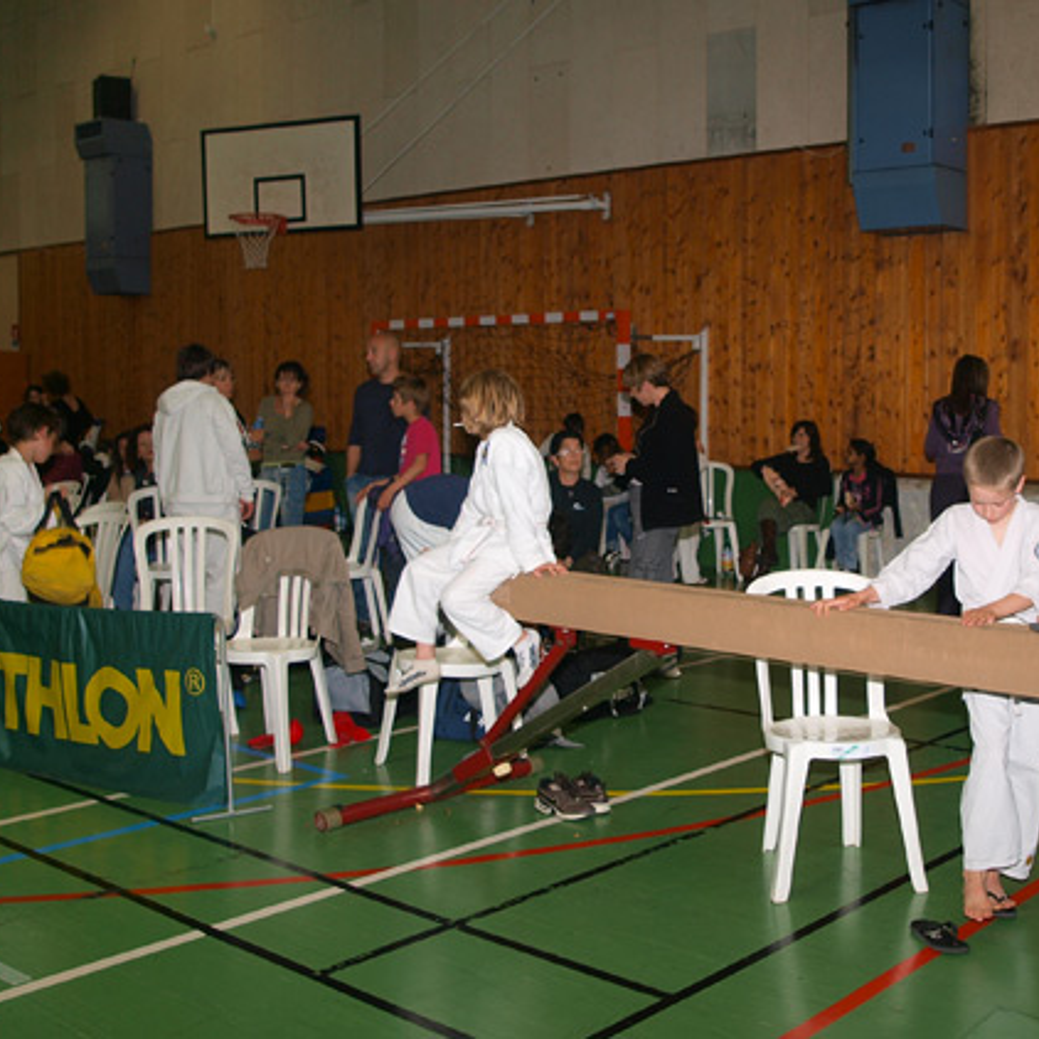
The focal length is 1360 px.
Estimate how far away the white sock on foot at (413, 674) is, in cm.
503.1
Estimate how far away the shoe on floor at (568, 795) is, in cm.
482.0
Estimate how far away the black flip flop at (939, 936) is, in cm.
361.0
